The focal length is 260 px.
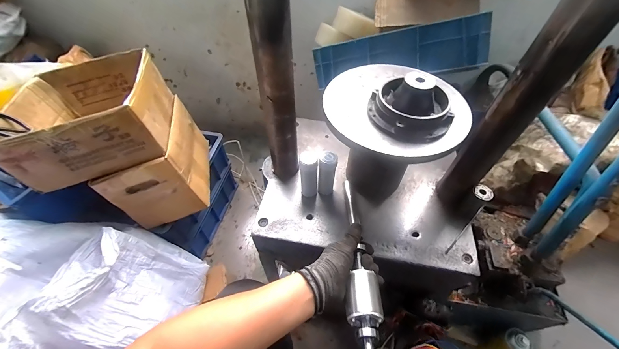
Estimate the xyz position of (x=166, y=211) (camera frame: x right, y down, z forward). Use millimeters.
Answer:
(-375, 98, 686)

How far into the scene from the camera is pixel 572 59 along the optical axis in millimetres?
339

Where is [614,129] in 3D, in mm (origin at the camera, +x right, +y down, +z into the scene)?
(498, -74, 427)

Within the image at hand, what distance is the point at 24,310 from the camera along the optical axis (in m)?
0.458

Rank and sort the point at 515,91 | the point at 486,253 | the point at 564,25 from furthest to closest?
1. the point at 486,253
2. the point at 515,91
3. the point at 564,25

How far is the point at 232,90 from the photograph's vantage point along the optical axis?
3.868 feet

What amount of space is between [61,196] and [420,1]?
1058 mm

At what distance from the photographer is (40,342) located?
479 mm

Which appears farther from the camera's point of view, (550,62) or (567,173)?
(567,173)

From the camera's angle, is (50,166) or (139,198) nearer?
(50,166)

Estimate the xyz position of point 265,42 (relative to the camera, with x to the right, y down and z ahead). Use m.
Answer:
(-0.064, -0.193, 0.383)

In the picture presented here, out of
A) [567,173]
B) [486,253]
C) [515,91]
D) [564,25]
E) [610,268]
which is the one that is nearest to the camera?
[564,25]

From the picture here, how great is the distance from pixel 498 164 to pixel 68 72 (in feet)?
3.722

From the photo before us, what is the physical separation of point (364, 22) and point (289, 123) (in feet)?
1.378

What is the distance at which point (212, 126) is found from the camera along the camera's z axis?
134.7 centimetres

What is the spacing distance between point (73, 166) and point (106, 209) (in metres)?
0.335

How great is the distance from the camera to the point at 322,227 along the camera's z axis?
55.8 centimetres

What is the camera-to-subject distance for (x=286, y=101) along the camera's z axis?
0.477 m

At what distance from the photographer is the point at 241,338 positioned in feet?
1.191

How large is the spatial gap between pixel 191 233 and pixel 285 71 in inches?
26.02

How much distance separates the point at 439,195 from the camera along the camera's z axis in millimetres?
602

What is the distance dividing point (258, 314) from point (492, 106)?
0.491 m
